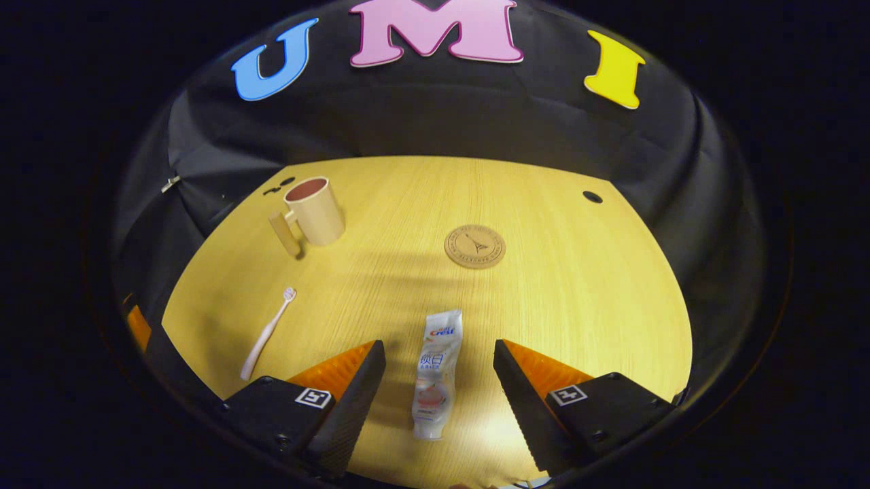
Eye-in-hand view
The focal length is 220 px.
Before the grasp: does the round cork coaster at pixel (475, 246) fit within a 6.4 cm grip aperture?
no
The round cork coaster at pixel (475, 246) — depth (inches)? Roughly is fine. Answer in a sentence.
The depth of the round cork coaster at pixel (475, 246) is 13 in.
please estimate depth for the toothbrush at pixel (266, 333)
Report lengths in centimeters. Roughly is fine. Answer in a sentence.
In camera coordinates, the toothbrush at pixel (266, 333) has a depth of 22 cm.
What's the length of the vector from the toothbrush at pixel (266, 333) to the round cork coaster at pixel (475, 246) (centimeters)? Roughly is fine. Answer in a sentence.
distance from the toothbrush at pixel (266, 333) to the round cork coaster at pixel (475, 246) is roughly 35 cm
